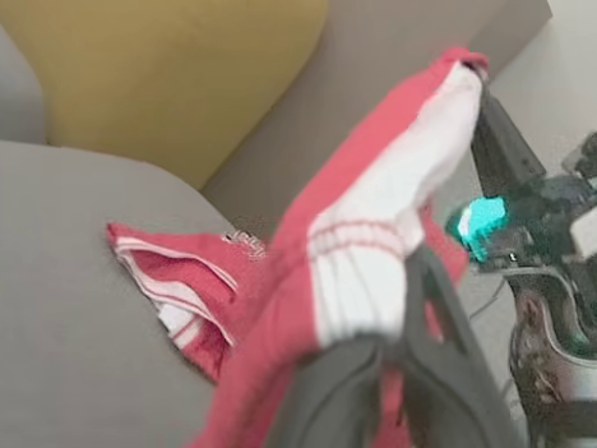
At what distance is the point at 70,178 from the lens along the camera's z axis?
0.692 m

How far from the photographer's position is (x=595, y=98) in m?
1.046

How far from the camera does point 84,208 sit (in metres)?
0.653

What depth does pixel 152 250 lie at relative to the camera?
1.961 ft

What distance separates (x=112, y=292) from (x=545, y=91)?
851 mm

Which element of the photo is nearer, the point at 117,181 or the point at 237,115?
the point at 117,181

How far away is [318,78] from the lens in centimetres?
104.2

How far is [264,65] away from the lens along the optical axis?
99.2cm

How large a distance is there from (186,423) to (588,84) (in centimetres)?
91.1

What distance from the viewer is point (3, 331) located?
45.9 centimetres

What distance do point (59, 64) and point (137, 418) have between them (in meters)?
0.557

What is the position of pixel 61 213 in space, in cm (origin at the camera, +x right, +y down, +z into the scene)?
(-22.0, -1.0, 62.1)

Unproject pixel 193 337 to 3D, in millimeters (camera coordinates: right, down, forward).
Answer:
(-88, 97, 553)

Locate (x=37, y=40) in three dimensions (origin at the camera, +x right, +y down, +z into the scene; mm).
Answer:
(-341, -244, 869)

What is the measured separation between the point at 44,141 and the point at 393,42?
53.4cm

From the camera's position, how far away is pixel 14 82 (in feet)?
2.730

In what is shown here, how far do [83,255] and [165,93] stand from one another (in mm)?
391

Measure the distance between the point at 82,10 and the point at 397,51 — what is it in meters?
0.458

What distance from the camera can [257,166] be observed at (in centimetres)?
110.3
